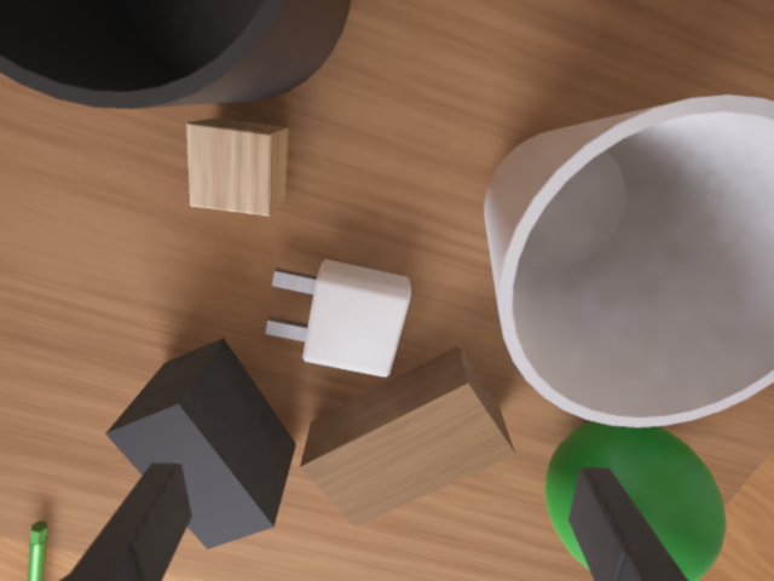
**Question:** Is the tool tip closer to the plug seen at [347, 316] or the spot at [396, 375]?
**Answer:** The plug seen at [347, 316].

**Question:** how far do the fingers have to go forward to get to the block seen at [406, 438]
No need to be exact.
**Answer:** About 70 mm.

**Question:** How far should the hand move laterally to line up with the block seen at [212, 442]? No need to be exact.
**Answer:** 63 mm to the left.

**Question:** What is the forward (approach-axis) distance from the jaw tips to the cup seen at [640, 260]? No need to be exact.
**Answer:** About 73 mm.

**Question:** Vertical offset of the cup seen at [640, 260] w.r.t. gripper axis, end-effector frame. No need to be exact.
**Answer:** 31 mm up.

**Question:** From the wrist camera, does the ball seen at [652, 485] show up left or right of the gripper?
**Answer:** Right.

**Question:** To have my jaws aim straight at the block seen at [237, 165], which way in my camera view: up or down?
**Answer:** Up.

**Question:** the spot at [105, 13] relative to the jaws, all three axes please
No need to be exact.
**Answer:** 82 mm to the left / 107 mm up / 77 mm forward.

